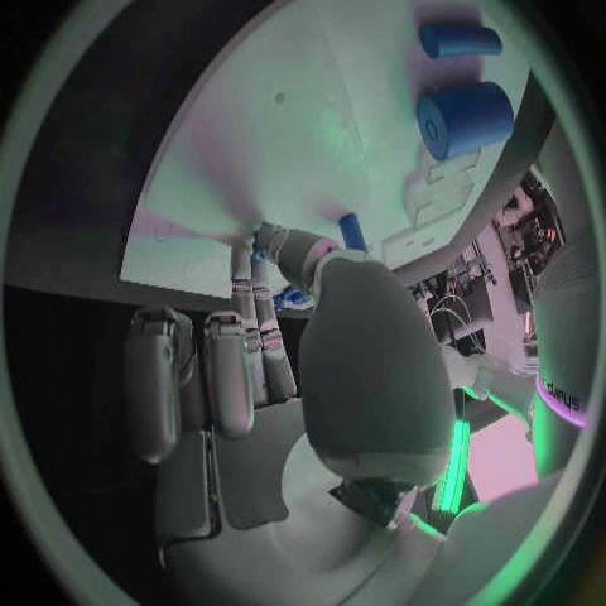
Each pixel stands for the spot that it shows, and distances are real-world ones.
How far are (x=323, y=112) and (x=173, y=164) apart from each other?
0.079 meters

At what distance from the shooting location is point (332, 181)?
0.338 feet

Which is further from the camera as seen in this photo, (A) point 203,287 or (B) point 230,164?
(A) point 203,287

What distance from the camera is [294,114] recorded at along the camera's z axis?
0.062m

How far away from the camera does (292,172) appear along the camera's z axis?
0.089 metres

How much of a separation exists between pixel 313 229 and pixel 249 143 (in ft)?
0.279

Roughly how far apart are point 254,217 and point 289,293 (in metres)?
0.167

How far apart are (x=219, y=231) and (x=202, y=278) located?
84 millimetres

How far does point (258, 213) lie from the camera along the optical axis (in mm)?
110

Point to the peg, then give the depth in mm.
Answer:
[352, 230], 125 mm

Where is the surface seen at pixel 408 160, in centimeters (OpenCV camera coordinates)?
(8.3, -8.5, 9.5)

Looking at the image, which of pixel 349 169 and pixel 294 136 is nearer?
pixel 294 136

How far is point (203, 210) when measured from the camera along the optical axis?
92 mm

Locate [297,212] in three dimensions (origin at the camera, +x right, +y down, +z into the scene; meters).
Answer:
(-0.001, -0.053, 0.120)

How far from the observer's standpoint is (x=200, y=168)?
0.070 metres

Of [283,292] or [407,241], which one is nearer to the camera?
[407,241]

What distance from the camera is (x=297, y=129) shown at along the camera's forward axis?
0.226ft

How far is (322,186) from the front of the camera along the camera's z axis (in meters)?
0.104
